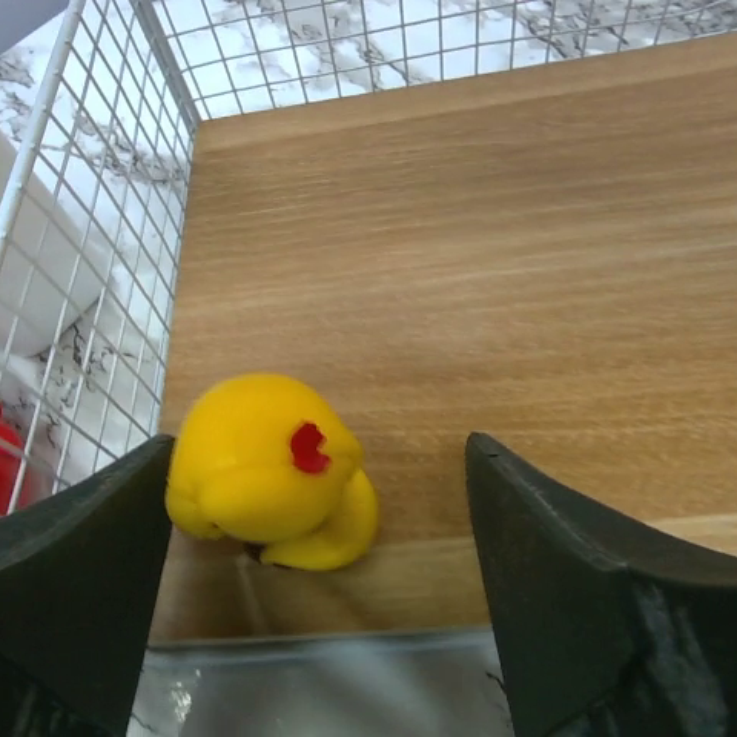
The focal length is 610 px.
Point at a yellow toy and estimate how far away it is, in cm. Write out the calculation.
Location: (267, 475)
Opposite edges: (254, 543), (313, 391)
Apparent size = sqrt((313 - 254)^2 + (543 - 391)^2) = 163 px
Actual size ≈ 3.0 cm
Depth = focal length * actual size / apparent size = 610 * 3.0 / 163 = 11.2 cm
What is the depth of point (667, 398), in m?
0.152
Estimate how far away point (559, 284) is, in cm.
17.4
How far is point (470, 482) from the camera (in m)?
0.143
